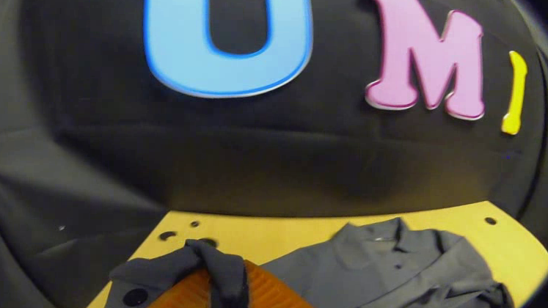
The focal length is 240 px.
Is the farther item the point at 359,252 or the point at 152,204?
the point at 152,204

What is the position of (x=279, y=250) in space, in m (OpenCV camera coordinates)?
(0.019, 0.224, 0.448)

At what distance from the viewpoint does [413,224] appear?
0.501 metres

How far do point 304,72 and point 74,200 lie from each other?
0.609 metres

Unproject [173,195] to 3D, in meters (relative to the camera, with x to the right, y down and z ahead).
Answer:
(-0.236, 0.113, 0.511)

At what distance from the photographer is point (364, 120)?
0.422 m

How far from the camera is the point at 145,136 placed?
0.409m

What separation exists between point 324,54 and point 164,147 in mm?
362

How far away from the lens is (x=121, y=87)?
0.356m

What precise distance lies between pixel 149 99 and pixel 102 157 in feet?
0.674

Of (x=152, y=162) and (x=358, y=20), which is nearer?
(x=358, y=20)

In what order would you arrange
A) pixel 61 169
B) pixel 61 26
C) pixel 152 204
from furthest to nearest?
pixel 152 204 > pixel 61 169 > pixel 61 26

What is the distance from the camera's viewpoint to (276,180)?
19.11 inches

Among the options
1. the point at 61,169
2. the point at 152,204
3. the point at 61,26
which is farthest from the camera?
the point at 152,204

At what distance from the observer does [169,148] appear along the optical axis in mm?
431

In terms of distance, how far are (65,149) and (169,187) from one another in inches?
11.32

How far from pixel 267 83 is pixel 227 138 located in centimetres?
13.7

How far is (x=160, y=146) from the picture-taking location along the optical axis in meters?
0.426

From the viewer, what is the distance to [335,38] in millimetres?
358

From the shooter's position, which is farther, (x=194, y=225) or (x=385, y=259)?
(x=194, y=225)

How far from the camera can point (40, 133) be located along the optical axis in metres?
0.344

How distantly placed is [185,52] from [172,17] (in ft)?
0.271

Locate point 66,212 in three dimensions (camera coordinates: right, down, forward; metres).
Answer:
(-0.501, 0.165, 0.392)
